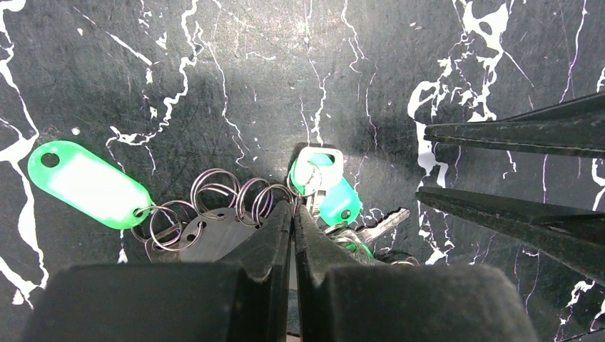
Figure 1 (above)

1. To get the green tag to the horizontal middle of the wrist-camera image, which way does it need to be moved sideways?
right
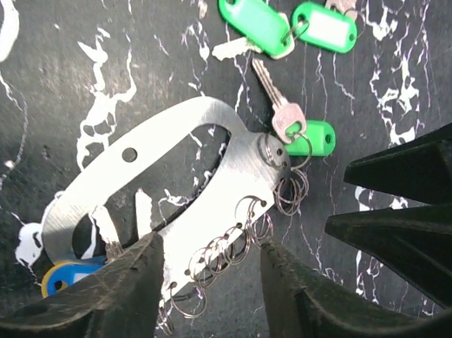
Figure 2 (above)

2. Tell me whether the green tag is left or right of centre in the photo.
right
